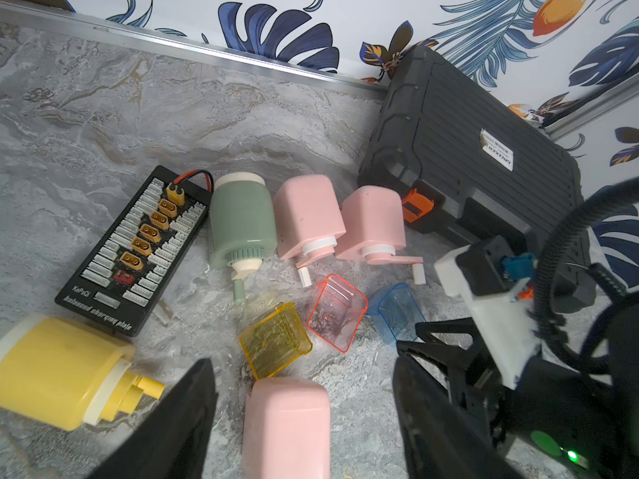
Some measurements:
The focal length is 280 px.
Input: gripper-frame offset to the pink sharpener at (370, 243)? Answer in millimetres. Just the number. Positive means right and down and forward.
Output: [+67, +64, +182]
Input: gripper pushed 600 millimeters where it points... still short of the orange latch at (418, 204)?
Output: nope
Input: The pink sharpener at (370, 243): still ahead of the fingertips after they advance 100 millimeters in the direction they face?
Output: yep
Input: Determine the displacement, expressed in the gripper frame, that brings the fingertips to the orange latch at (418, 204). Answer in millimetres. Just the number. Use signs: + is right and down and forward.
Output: [+142, +59, +259]
